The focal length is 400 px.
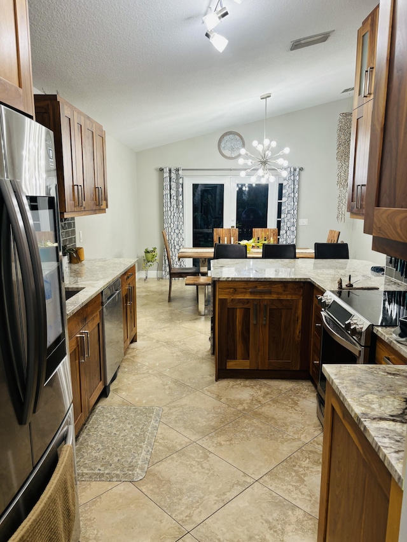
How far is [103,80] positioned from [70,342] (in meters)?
2.17

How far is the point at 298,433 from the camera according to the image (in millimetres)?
2572

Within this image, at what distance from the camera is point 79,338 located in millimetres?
2348

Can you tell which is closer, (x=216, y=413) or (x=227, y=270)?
(x=216, y=413)

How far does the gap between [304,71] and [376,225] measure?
170 inches

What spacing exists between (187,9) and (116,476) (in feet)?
8.98

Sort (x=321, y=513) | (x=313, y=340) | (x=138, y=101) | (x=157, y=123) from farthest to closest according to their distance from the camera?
1. (x=157, y=123)
2. (x=138, y=101)
3. (x=313, y=340)
4. (x=321, y=513)

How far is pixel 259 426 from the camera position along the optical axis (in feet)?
8.73

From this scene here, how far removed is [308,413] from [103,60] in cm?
288

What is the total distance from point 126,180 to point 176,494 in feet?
17.6

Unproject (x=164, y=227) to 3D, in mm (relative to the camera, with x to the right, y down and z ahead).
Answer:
(-736, -814, 7520)

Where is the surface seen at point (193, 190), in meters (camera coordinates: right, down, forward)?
(-0.19, -1.52, 7.52)

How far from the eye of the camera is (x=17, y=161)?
1.22m

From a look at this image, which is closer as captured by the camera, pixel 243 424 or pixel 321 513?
pixel 321 513

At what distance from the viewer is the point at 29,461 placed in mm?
1271

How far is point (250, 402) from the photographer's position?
2.97 metres

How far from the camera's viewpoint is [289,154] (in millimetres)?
7301

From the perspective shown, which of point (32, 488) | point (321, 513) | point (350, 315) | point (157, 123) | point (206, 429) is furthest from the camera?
point (157, 123)

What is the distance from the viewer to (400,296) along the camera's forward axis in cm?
247

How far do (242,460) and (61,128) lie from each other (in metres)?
2.40

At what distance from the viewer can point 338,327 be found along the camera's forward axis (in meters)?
2.33

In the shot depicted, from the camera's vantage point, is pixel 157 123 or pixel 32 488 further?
pixel 157 123

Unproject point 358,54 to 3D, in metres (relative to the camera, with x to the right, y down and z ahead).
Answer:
(1.04, -1.45, 2.68)
